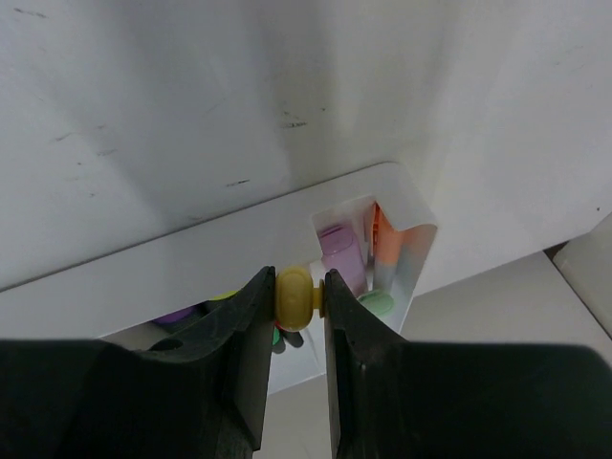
Would the spot at 456,314 be more than 1000 millimetres from the camera in this shot? Format: JSON

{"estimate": false}

Would the spot at 260,179 be more than 200 millimetres from the camera in this shot? Format: JSON

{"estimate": false}

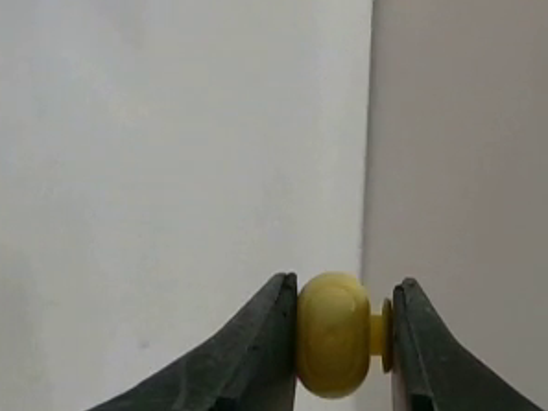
Would the spot at 235,325 be more than 200 millimetres from the camera in this shot? Format: JSON

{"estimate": false}

Would the spot at 427,187 be more than 300 millimetres from the camera in this shot? Format: JSON

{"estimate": true}

